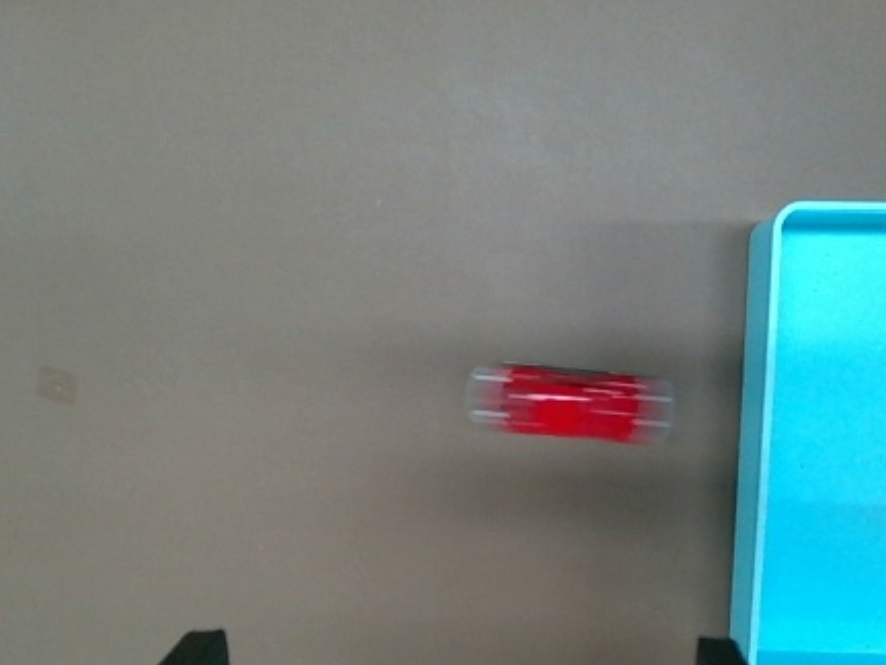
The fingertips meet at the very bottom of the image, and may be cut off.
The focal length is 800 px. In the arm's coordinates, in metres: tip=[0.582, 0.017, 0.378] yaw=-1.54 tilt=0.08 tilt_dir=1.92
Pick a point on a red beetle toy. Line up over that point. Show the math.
Red beetle toy: at (573, 403)
Spot straight below the gripper: (541, 386)
Error right in the image ≈ 0.020 m
Error up in the image ≈ -0.010 m
Image right, in the arm's axes = (cos(yaw), sin(yaw)) = (cos(-1.54), sin(-1.54)) = (0.031, -1.000)
Image up, in the arm's axes = (-sin(yaw), cos(yaw)) = (1.000, 0.031)
Move = error right * image right + error up * image up = 0.020 * (0.031, -1.000) + (-0.010) * (1.000, 0.031) = (-0.009, -0.020) m
New position = tip + move = (0.582, 0.017) + (-0.009, -0.020) = (0.573, -0.003) m
Distance to move = sqrt((-0.009)^2 + (-0.020)^2) = 0.022 m
Lined up before moving (within 0.02 m)? 0.022 >= 0.02, so no
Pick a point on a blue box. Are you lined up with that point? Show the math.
Blue box: at (755, 450)
Spot straight below the gripper: (541, 386)
Error right in the image ≈ 0.129 m
Error up in the image ≈ -0.035 m
Image right, in the arm's axes = (cos(yaw), sin(yaw)) = (cos(-1.54), sin(-1.54)) = (0.031, -1.000)
Image up, in the arm's axes = (-sin(yaw), cos(yaw)) = (1.000, 0.031)
Move = error right * image right + error up * image up = 0.129 * (0.031, -1.000) + (-0.035) * (1.000, 0.031) = (-0.031, -0.130) m
New position = tip + move = (0.582, 0.017) + (-0.031, -0.130) = (0.551, -0.113) m
Distance to move = sqrt((-0.031)^2 + (-0.130)^2) = 0.134 m
Lined up (within 0.02 m)? 0.134 >= 0.02, so no
